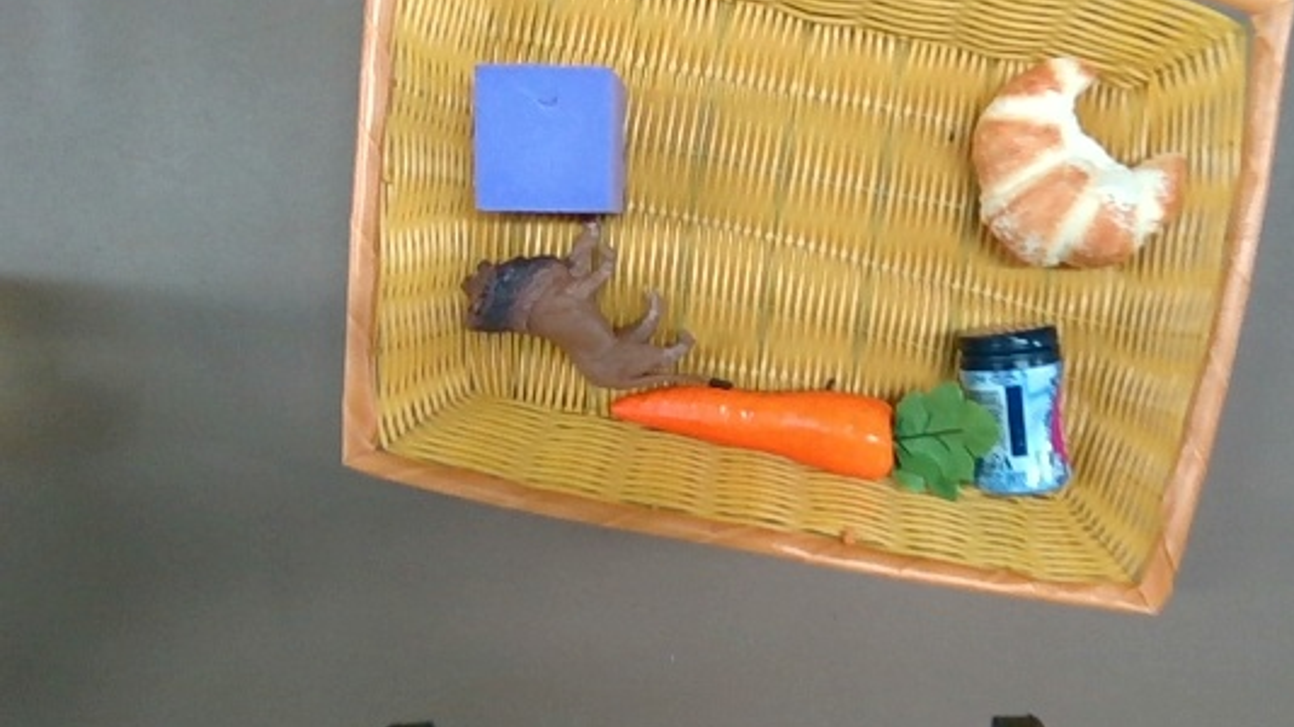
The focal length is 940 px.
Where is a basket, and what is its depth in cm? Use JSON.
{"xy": [810, 42], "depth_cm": 45.6}
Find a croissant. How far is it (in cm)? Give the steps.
Position in the image: (1062, 204)
Opposite edges: (992, 103), (1138, 245)
Span in pixels = √((1138 − 992)² + (245 − 103)²) = 204 px
Physical span ≈ 9.3 cm
Depth = focal length × physical span ÷ span in pixels = 940 × 9.3 ÷ 204 = 42.9 cm
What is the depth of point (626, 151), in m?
0.47
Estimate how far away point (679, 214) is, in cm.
46.9
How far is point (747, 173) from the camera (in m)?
0.47
